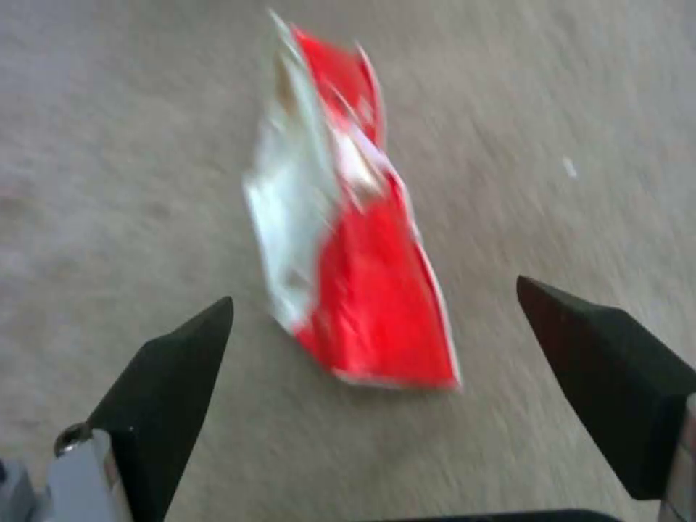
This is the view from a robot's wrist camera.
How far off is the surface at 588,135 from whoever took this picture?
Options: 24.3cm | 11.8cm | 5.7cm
24.3cm
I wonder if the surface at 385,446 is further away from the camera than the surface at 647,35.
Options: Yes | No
No
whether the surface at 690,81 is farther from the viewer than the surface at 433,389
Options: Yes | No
Yes
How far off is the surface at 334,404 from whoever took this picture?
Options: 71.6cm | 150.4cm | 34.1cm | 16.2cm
16.2cm
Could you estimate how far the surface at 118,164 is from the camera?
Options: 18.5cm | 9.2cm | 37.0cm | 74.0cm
18.5cm
